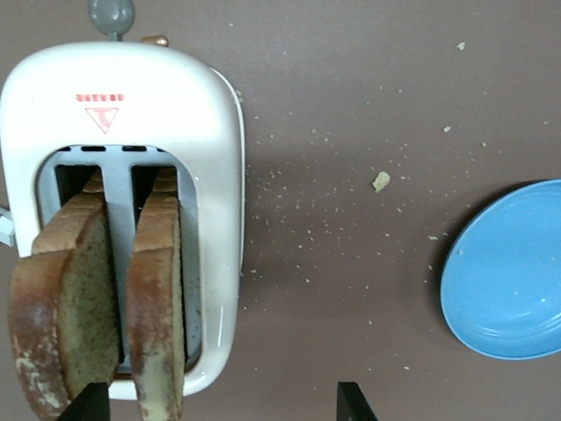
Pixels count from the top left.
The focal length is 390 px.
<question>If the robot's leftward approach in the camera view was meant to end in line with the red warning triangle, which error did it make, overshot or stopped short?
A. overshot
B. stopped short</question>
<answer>B</answer>
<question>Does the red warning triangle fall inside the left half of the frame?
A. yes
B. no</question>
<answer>A</answer>
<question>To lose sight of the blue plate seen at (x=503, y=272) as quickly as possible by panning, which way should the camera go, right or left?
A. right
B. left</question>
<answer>B</answer>
